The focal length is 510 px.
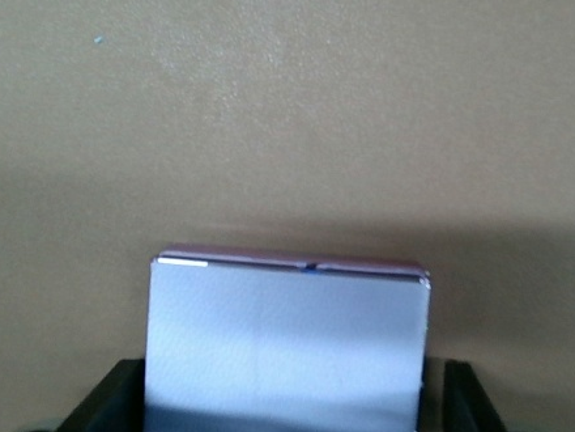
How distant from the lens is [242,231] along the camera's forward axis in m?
0.148

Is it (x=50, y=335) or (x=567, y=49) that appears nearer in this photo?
(x=567, y=49)

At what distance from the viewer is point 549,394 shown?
0.460ft

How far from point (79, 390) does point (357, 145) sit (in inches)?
4.38

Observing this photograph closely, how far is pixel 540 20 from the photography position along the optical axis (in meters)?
0.131

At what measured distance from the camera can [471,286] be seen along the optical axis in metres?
0.140

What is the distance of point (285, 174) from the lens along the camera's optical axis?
0.146 metres

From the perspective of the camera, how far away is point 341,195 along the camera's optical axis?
144 mm

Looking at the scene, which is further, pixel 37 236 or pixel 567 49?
pixel 37 236

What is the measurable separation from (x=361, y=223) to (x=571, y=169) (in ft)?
0.199

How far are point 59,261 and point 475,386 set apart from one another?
0.408 feet

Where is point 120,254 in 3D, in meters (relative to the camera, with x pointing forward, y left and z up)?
(0.155, 0.049, -0.011)

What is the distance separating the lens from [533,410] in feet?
0.462

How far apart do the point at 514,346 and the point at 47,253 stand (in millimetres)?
140

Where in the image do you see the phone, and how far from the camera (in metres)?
(285, 373), 0.135 metres

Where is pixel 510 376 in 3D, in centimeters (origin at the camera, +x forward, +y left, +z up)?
(14.1, -6.4, -4.6)

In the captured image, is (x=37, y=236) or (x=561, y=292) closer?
(x=561, y=292)

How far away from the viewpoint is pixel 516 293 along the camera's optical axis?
0.455ft
